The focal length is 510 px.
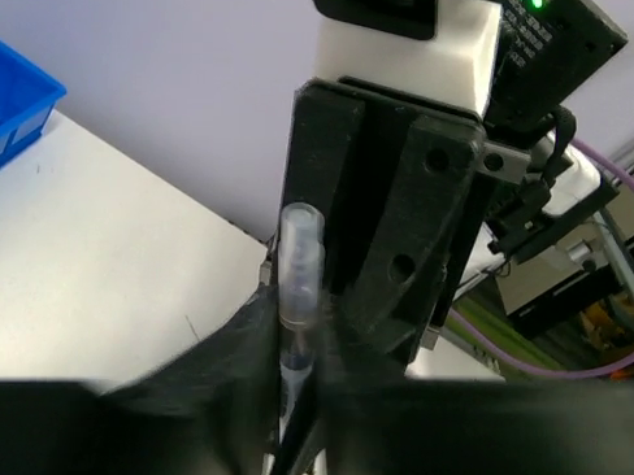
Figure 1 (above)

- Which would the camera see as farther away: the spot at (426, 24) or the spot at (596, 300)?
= spot at (596, 300)
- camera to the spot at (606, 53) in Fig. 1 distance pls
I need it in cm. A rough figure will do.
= 20
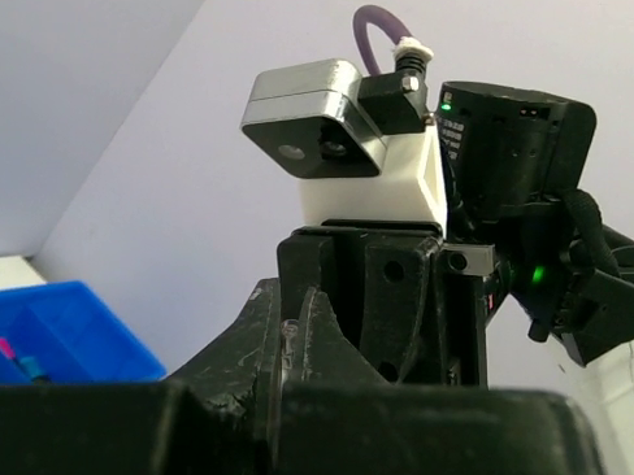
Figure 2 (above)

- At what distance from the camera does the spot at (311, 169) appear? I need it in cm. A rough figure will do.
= 19
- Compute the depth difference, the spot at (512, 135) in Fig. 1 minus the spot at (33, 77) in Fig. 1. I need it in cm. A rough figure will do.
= -39
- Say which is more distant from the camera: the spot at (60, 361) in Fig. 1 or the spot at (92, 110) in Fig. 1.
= spot at (92, 110) in Fig. 1
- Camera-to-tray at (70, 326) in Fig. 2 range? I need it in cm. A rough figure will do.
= 73
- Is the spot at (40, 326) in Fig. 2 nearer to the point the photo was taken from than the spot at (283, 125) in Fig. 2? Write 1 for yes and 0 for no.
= 0
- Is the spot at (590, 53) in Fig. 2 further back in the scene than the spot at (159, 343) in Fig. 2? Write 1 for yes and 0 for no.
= 0
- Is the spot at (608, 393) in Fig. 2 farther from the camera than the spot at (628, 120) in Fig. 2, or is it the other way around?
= spot at (628, 120) in Fig. 2
